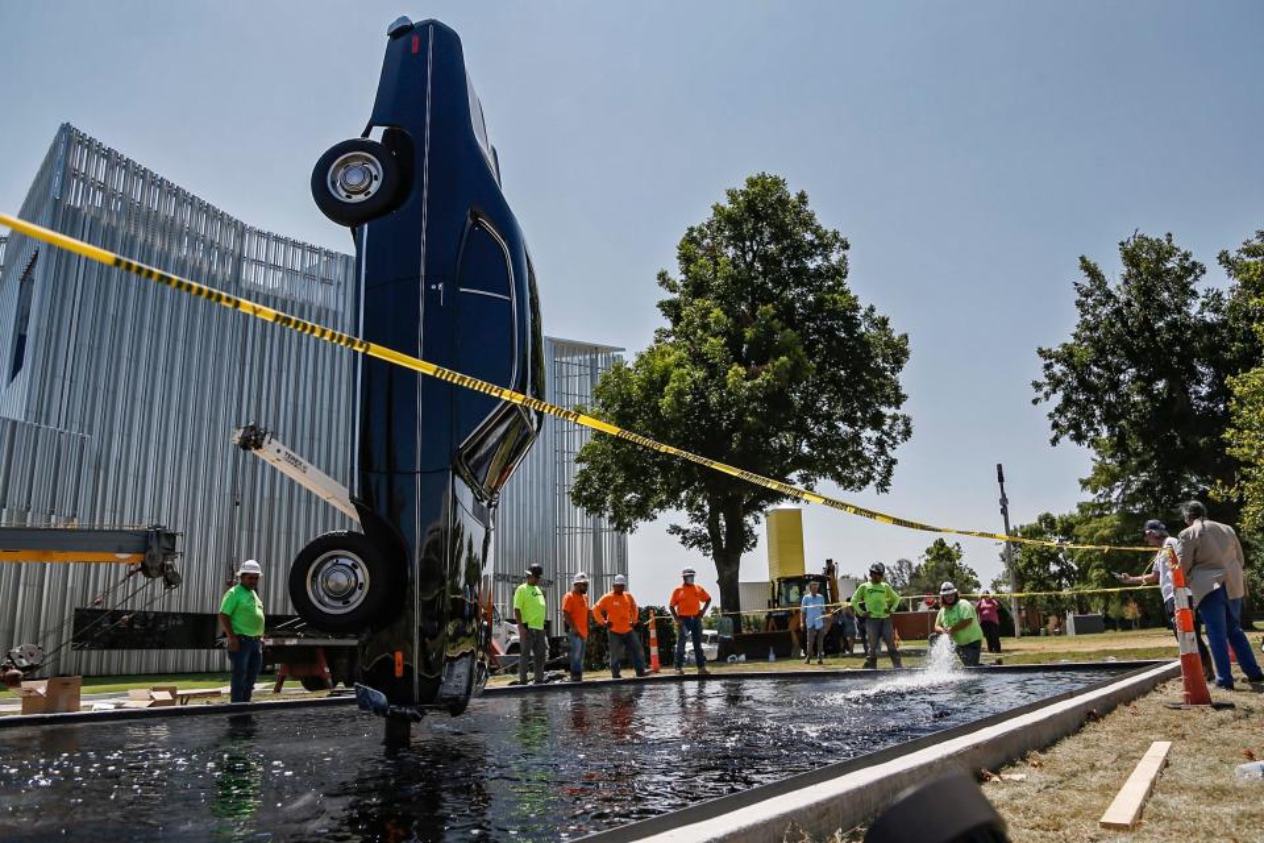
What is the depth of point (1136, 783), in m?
2.908
